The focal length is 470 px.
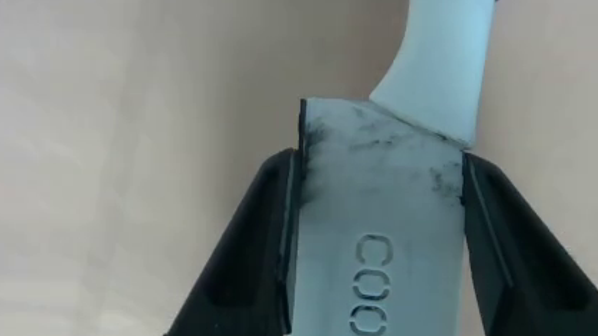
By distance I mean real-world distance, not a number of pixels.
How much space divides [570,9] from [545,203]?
0.10 m

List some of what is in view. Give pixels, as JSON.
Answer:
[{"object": "knife", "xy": [382, 252]}]

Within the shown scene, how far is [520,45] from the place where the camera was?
0.21 meters

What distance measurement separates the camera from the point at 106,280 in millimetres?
202

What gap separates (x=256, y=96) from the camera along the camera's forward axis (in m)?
0.22

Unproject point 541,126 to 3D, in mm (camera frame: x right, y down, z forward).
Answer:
(110, -19, 202)

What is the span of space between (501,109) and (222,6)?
5.48 inches

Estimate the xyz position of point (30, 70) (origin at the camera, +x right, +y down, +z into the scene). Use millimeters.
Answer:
(-122, -44, 228)

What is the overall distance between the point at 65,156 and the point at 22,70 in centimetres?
4.8

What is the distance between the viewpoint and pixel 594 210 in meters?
0.19

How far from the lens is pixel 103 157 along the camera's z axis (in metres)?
0.21

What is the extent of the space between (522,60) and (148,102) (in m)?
0.17

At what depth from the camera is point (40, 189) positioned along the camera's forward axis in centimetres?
21.4

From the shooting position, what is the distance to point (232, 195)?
8.12 inches

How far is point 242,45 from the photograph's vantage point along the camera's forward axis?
0.732ft
